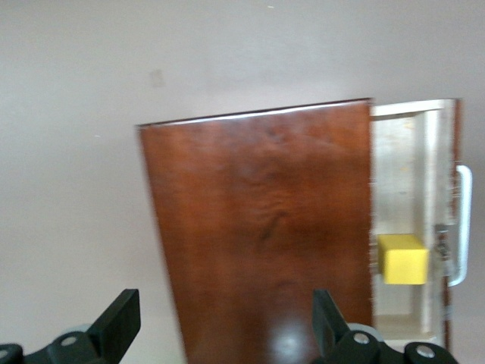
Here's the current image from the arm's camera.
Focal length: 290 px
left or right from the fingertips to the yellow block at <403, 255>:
right
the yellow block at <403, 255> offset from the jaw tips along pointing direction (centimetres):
19.4
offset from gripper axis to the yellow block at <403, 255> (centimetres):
right 20.6; down 4.2
